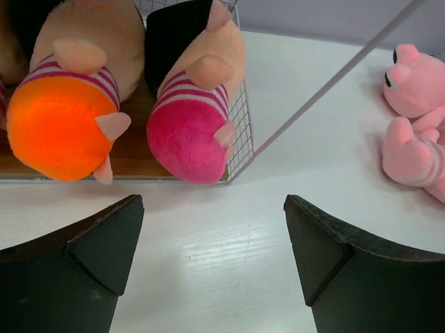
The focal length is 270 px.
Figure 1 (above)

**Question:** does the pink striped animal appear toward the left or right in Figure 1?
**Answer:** right

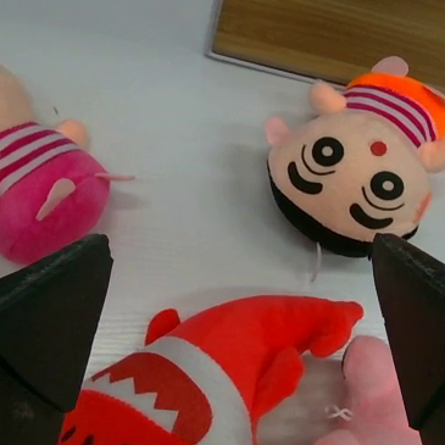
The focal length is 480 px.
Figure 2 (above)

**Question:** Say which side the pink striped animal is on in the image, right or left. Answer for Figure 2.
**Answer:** left

